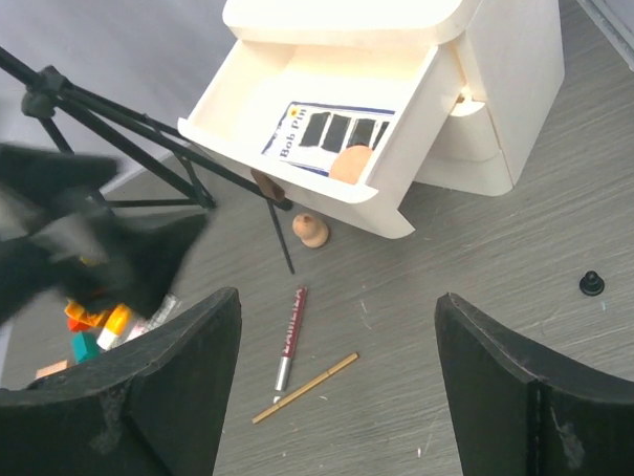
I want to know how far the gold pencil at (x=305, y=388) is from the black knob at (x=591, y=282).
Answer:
325 mm
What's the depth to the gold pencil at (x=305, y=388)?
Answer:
527 mm
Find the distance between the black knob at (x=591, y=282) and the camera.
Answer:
407 mm
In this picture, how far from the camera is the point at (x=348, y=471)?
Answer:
465 mm
